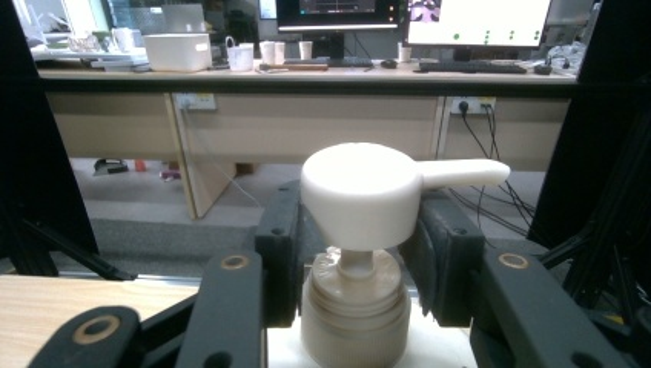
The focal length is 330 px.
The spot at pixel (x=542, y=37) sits 147.3 cm from the camera.
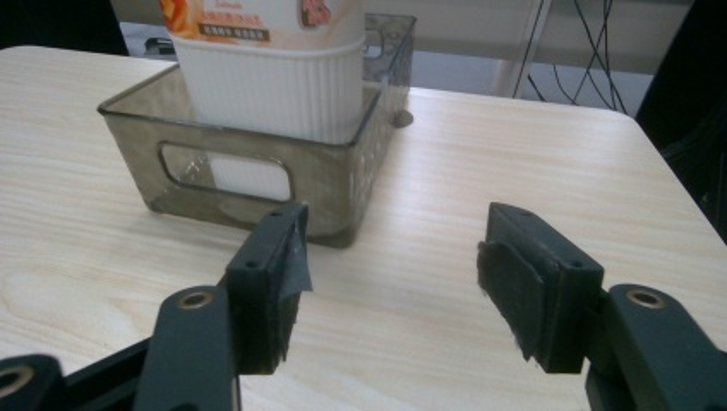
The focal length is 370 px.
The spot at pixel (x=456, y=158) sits 31.9 cm from the camera.
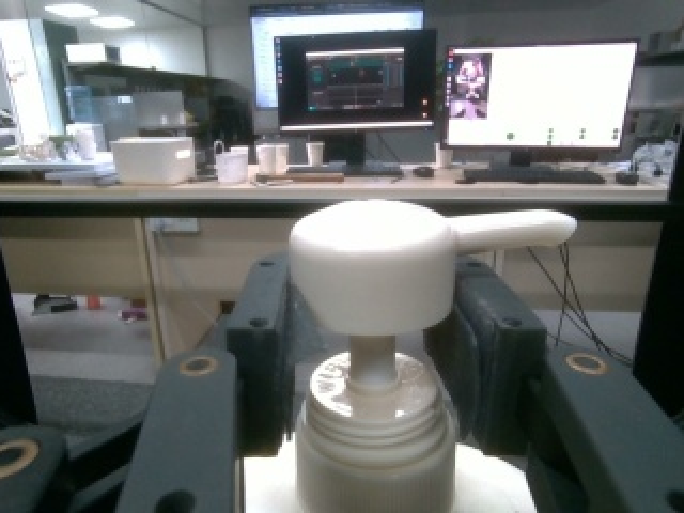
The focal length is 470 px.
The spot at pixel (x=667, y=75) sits 361.6 cm from the camera.
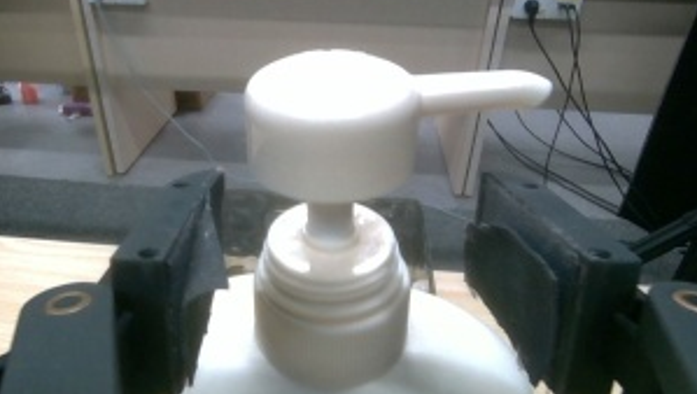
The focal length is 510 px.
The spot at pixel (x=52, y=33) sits 140.4 cm from the camera.
